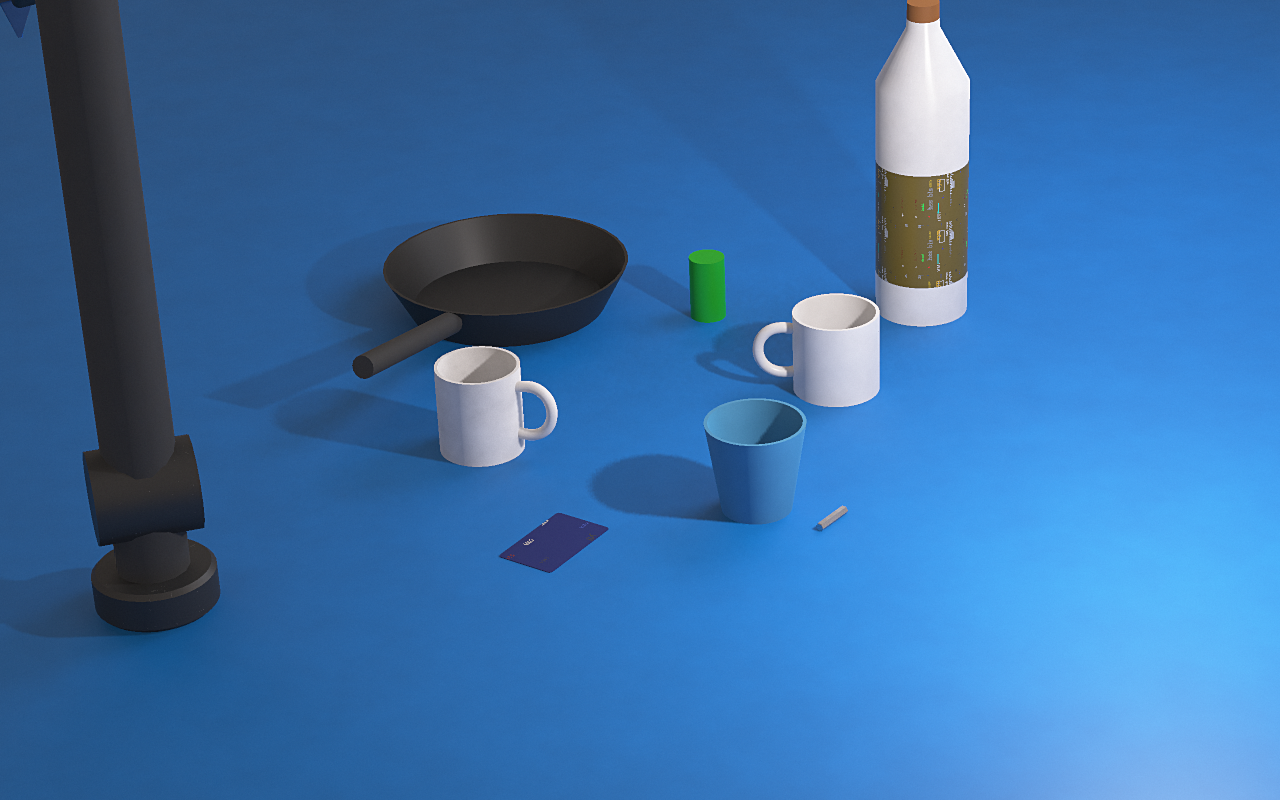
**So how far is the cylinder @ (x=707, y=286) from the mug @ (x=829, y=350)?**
About 0.2 meters

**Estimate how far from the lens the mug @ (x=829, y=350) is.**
About 2.6 meters

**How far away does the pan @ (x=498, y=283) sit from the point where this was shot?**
About 2.9 meters

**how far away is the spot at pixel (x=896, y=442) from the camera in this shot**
About 2.6 meters

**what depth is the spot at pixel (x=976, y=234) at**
About 3.0 meters

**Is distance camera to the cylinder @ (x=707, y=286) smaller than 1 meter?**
Nope

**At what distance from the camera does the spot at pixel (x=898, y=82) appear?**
About 2.7 meters

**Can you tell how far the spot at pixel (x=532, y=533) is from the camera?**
About 2.4 meters

